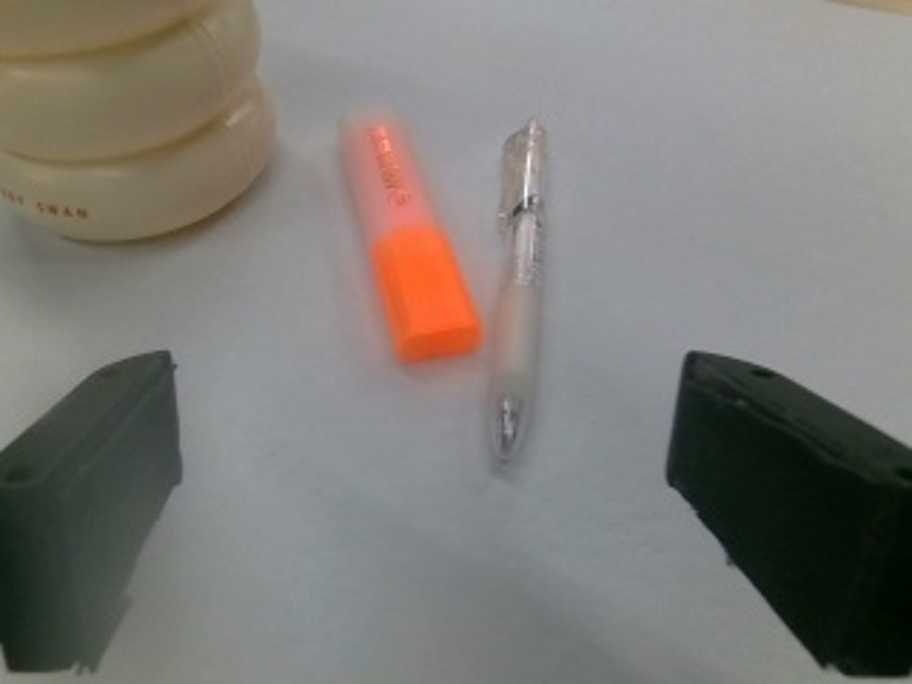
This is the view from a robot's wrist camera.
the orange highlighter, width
21 millimetres.

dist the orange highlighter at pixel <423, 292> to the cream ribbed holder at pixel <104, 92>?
103 millimetres.

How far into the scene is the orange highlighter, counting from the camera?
172 millimetres.

